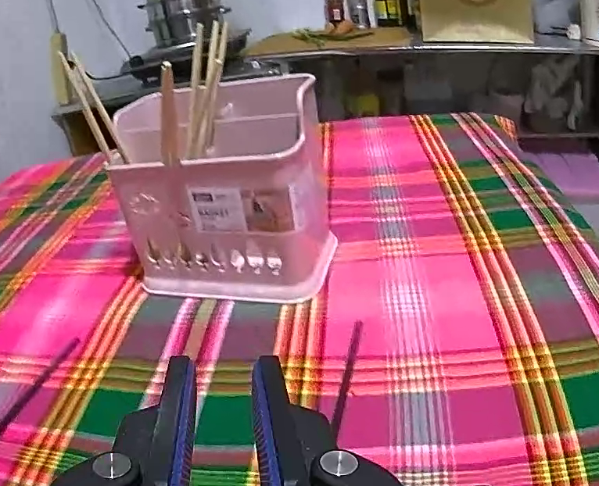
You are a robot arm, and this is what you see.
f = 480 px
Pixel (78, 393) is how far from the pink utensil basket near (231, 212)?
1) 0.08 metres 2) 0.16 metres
2
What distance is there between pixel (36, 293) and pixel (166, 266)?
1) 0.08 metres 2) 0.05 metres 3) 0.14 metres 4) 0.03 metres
3
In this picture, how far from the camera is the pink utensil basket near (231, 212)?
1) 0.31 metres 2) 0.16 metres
1
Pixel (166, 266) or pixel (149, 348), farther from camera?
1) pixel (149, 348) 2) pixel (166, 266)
2
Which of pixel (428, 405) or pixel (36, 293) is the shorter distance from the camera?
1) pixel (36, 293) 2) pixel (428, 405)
2
